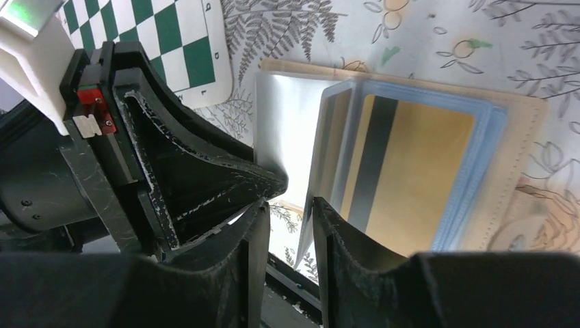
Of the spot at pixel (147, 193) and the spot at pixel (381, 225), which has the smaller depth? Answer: the spot at pixel (147, 193)
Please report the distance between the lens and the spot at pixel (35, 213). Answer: 0.129 metres
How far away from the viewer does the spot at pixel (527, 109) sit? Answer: 0.128 metres
